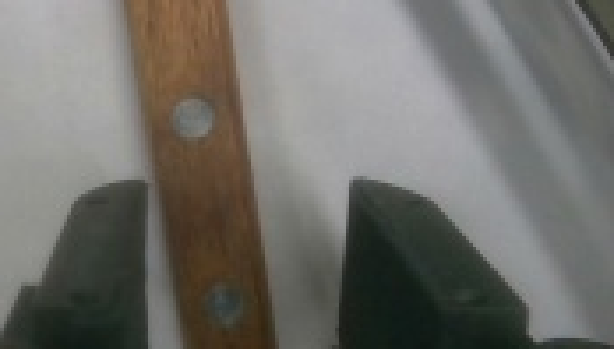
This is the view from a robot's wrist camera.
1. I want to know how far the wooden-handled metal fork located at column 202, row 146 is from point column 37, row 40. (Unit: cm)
Best guess: 4.3 cm.
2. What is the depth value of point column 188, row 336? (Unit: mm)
Approximately 97 mm.
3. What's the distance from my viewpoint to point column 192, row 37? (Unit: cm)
9.9 cm or so.
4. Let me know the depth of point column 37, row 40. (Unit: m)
I'd say 0.118 m.
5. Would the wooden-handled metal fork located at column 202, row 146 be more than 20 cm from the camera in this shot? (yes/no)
no
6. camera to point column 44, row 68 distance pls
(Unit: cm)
The camera is 11.8 cm from point column 44, row 68.
